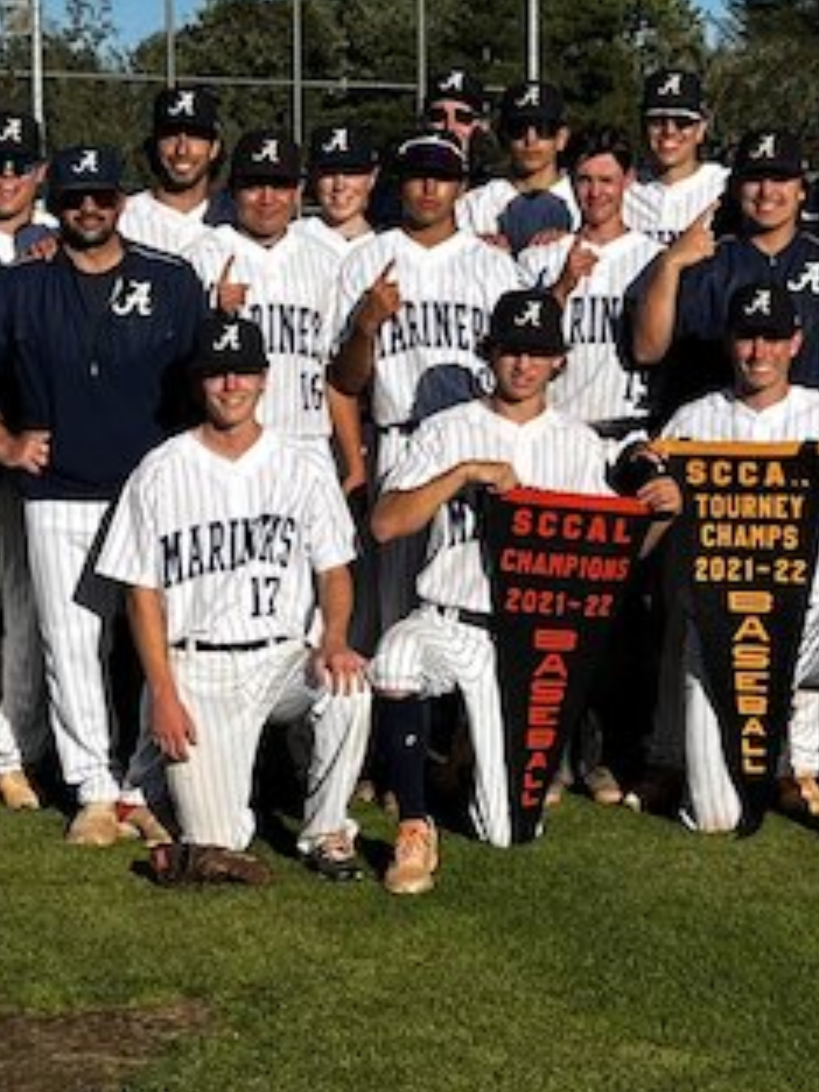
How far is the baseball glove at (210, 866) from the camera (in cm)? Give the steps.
Endpoints: (140, 866), (263, 866)
Physical size ≈ 33.6 cm
Size in the image = 263 − 140 = 123 px
Focal length ≈ 2180 px
Depth = focal length × physical size ÷ size in the image = 2180 × 33.6 ÷ 123 = 595.5 cm
